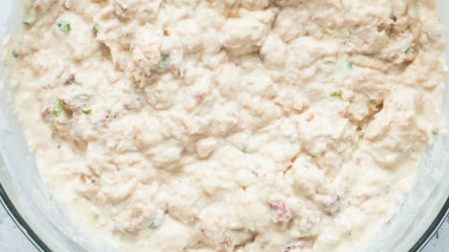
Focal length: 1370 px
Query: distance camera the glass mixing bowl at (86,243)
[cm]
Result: The camera is 61.5cm from the glass mixing bowl at (86,243).
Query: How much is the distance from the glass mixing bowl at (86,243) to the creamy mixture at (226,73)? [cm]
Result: About 9.9cm apart.
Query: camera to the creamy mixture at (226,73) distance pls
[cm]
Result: The depth is 61.4cm.
